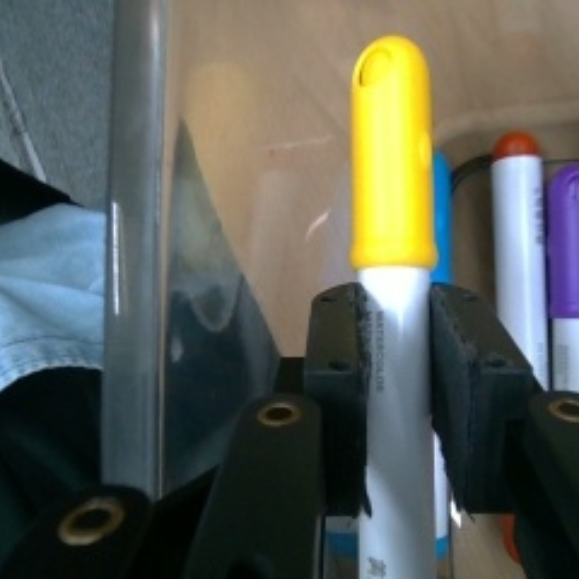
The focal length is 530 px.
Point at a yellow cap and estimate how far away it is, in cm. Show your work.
Location: (392, 177)
Endpoints: (353, 153), (430, 153)
Size in pixels = 430 - 353 = 77 px
True size ≈ 1.7 cm
Depth = focal length * true size / size in pixels = 530 * 1.7 / 77 = 11.7 cm
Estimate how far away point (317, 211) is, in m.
0.202
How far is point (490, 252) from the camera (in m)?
0.184
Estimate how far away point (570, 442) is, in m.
0.063
